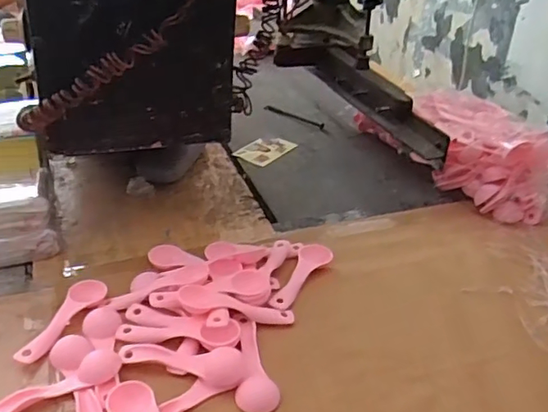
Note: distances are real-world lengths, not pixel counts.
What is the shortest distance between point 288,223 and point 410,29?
1460 mm

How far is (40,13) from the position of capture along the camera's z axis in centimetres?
49.0

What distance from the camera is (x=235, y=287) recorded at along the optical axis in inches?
20.93

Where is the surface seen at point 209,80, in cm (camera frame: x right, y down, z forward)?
(-7.0, -13.5, 58.6)

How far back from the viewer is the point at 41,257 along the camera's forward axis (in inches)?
23.08

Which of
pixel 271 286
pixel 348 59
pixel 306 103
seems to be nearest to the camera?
pixel 271 286

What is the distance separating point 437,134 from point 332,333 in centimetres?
32.4

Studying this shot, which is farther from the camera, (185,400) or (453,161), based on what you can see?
(453,161)

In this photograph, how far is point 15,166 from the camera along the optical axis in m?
0.619

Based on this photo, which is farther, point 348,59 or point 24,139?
point 348,59

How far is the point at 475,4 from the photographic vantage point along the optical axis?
157.8cm

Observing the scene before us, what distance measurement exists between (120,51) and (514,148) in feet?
1.524

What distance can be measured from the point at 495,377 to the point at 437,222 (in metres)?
0.254

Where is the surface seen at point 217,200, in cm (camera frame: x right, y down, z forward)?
(-7.5, -0.7, 71.8)

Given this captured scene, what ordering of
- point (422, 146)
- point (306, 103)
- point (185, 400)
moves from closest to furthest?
point (185, 400)
point (422, 146)
point (306, 103)

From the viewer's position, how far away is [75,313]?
51.4cm

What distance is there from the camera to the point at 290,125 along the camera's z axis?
925 millimetres

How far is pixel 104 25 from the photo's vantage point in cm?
51.3

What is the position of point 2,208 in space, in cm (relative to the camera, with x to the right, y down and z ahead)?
(-28.1, 0.3, 55.4)

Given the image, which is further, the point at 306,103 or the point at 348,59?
the point at 306,103

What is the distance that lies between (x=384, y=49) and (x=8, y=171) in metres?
1.723

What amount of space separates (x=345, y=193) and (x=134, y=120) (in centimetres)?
31.1

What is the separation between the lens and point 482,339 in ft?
1.713
